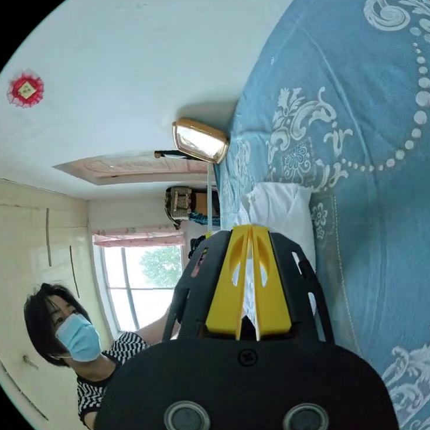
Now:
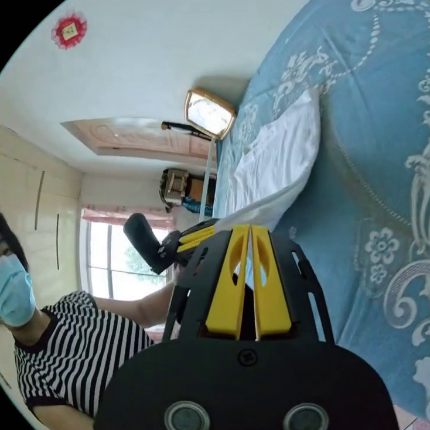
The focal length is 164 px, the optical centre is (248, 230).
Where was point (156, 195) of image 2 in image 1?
[163, 213]
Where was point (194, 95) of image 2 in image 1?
[179, 127]
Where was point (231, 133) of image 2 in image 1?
[227, 162]
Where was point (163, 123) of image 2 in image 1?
[156, 152]
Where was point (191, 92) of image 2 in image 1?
[176, 125]
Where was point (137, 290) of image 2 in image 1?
[158, 304]
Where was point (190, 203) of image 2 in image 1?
[197, 218]
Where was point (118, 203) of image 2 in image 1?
[127, 225]
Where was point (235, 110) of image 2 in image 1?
[227, 137]
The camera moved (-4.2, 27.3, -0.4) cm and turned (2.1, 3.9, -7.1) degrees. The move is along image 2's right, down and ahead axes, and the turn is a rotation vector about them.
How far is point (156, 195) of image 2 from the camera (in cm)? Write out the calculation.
Match in image 1: (163, 213)
Lens distortion: too large to triangulate
Depth by eye ≈ 352.6 cm
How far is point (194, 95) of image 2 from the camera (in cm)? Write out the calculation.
Match in image 1: (179, 127)
Lens distortion: too large to triangulate
Depth by eye ≈ 94.8 cm
